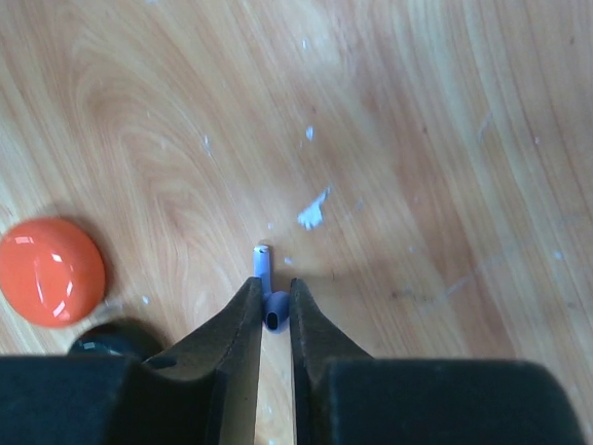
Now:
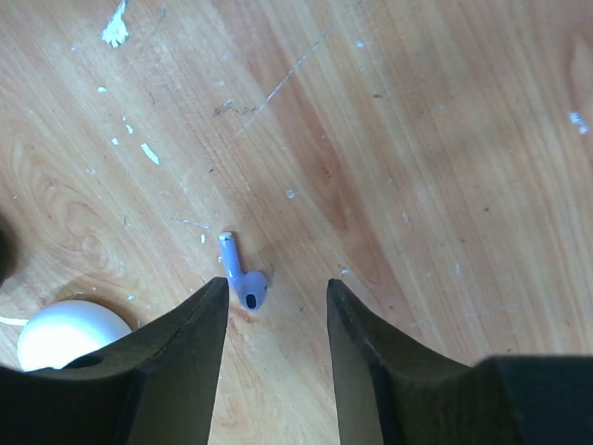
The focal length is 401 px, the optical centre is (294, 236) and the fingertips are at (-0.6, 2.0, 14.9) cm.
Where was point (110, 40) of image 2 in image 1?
[304, 223]
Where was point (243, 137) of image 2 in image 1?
[416, 322]
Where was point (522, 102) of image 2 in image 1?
out of view
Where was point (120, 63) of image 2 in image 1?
[310, 242]
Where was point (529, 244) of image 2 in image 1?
out of view
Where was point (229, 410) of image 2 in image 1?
out of view
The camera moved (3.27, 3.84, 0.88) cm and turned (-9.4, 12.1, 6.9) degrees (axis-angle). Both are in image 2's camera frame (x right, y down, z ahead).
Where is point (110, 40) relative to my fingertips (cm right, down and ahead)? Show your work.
Match in image 1: (304, 223)
Lens distortion: small
With the camera's turn undone = (304, 223) rotated by (9.4, -12.1, -6.9) degrees = (212, 159)
Disparity in y = 159 - 40 = 119 px
Pixels from centre = 159 - 236 = -77 px
Depth = (focal length * move down - pixels from centre * move ahead) / disparity = (401 * 3.84 - (-77) * 0.88) / 119 = (1539.84 - (-67.76)) / 119 = 1607.6 / 119 = 13.5 cm
Right of the camera = (x - centre x) * depth / focal length = (110 - 294) * 13.5 / 401 = -6.2 cm
Down from the camera = (y - centre y) * depth / focal length = (40 - 236) * 13.5 / 401 = -6.6 cm
Offset = (right, down, depth) - fingertips = (-6.2, -6.6, 13.5) - (-0.6, 2.0, 14.9) = (-5.6, -8.6, -1.4) cm
Would closing now pinch that exact spot? no
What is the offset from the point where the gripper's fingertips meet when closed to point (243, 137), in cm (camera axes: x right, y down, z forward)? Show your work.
Match in image 1: (416, 322)
Lens distortion: small
With the camera's turn undone = (416, 322) rotated by (9.4, -12.1, -6.9) degrees = (331, 243)
Disparity in y = 243 - 137 = 106 px
Pixels from centre = 243 - 236 = 7 px
Depth = (focal length * move down - pixels from centre * move ahead) / disparity = (401 * 3.84 - 7 * 0.88) / 106 = (1539.84 - 6.16) / 106 = 1533.68 / 106 = 14.5 cm
Right of the camera = (x - centre x) * depth / focal length = (243 - 294) * 14.5 / 401 = -1.8 cm
Down from the camera = (y - centre y) * depth / focal length = (137 - 236) * 14.5 / 401 = -3.6 cm
Offset = (right, down, depth) - fingertips = (-1.8, -3.6, 14.5) - (-0.6, 2.0, 14.9) = (-1.2, -5.6, -0.4) cm
Would closing now pinch that exact spot? no
